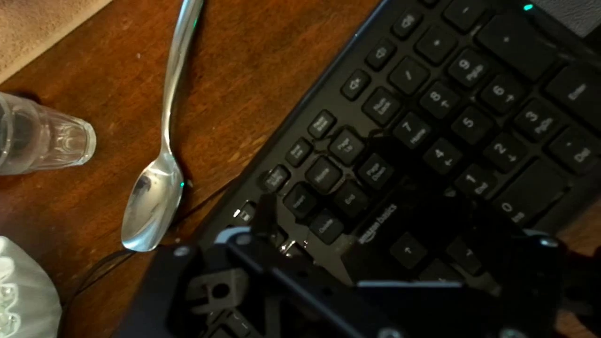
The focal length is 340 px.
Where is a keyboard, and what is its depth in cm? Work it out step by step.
Pixel: (413, 77)
Edges: (315, 82), (507, 237)
Span in the image = √((507 - 315)² + (237 - 82)²) = 247 px
Physical span ≈ 11.5 cm
Distance = focal length × physical span / span in the image = 340 × 11.5 / 247 = 15.8 cm
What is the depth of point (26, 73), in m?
0.277
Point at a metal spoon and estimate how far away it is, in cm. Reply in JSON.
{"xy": [152, 201], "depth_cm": 22.1}
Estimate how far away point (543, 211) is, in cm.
15.7
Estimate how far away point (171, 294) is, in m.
0.089
